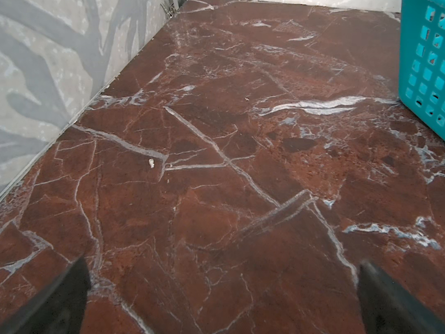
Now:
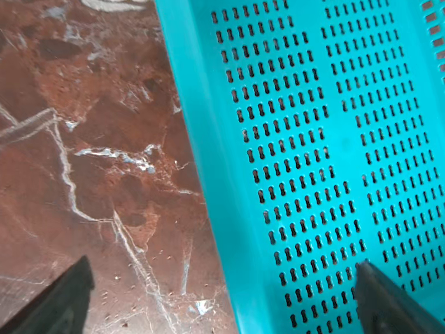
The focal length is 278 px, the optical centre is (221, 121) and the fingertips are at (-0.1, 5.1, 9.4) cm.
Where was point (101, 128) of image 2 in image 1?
[359, 203]
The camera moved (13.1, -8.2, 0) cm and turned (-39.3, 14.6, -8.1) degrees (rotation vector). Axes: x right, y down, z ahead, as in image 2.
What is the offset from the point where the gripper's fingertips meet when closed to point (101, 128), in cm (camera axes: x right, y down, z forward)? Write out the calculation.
Match in image 1: (359, 203)
Lens distortion: small
Without the rotation = (359, 203) rotated by (39.3, -14.6, 8.1) degrees = (281, 18)
Shift in x = 281 - 101 = 180 px
Pixels from centre = 281 - 221 = 60 px
Depth = (focal length * move right - pixels from centre * move ahead) / shift = (278 * 13.1 - 60 * 0) / 180 = (3641.8 - 0) / 180 = 3641.8 / 180 = 20.2 cm
Right of the camera = (x - centre x) * depth / focal length = (101 - 221) * 20.2 / 278 = -8.7 cm
Down from the camera = (y - centre y) * depth / focal length = (128 - 121) * 20.2 / 278 = 0.5 cm
Offset = (right, down, depth) - fingertips = (-8.7, 0.5, 20.2) - (-0.1, 5.1, 9.4) = (-8.6, -4.6, 10.8) cm
Between the fingers? no
